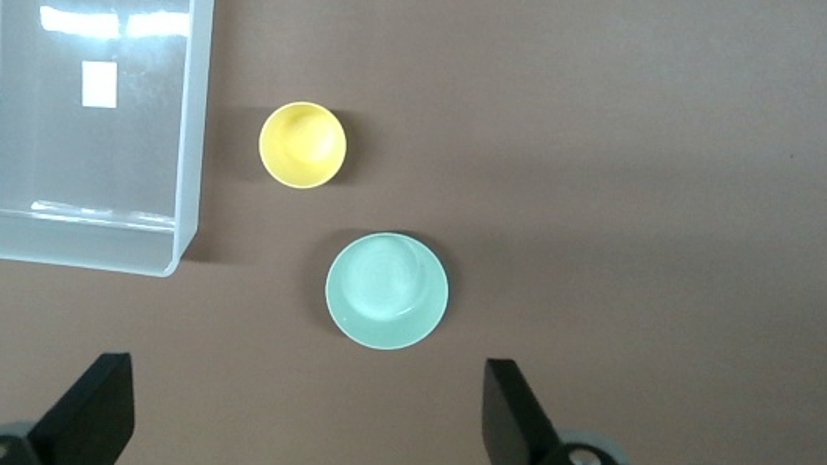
* **the pale green bowl at <385, 290> real width:** 12.7 cm
* **the yellow cup at <304, 143> / the pale green bowl at <385, 290> distance:** 17.7 cm
* **camera range to the yellow cup at <304, 143>:** 60.8 cm
